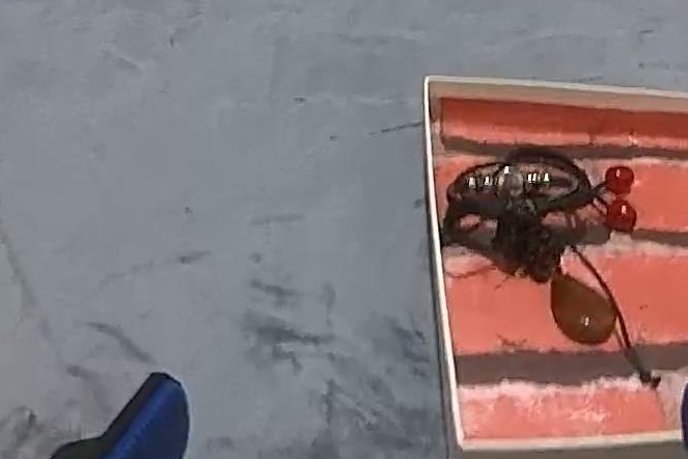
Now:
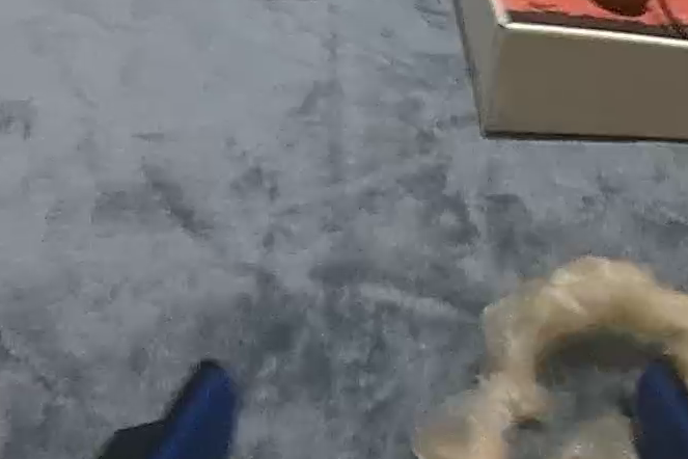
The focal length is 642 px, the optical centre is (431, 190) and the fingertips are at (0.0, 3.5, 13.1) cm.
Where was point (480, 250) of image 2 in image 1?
out of view
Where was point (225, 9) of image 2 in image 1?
[237, 346]
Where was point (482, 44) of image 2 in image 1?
[450, 428]
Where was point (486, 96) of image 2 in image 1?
out of view
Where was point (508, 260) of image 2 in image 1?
out of view
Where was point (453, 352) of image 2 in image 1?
out of view
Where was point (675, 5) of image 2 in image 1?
[637, 325]
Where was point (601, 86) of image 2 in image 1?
out of view
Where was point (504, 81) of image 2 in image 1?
out of view
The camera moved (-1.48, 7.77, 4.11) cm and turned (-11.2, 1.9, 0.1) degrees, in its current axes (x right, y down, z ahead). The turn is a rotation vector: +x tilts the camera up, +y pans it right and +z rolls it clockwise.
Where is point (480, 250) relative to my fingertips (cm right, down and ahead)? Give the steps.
In image 1: out of view, so can't triangulate
Depth by eye ≈ 14.8 cm
Right of the camera = (x − centre x) × depth ÷ focal length = (480 − 431) × 14.8 ÷ 642 = 1.1 cm
Down from the camera = (y − centre y) × depth ÷ focal length = (250 − 190) × 14.8 ÷ 642 = 1.4 cm
From the fingertips = (right, down, depth) − fingertips = (1.1, 1.4, 14.8) − (0.0, 3.5, 13.1) = (1.1, -2.1, 1.7) cm
Between the fingers? no
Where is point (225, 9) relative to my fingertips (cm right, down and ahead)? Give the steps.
In image 1: (237, 346)
Lens distortion: too large to triangulate
Depth by eye ≈ 20.6 cm
Right of the camera ≈ -7.1 cm
Down from the camera ≈ -6.2 cm
From the fingertips = (right, down, depth) − fingertips = (-7.1, -6.2, 20.6) − (0.0, 3.5, 13.1) = (-7.1, -9.7, 7.5) cm
Between the fingers? no
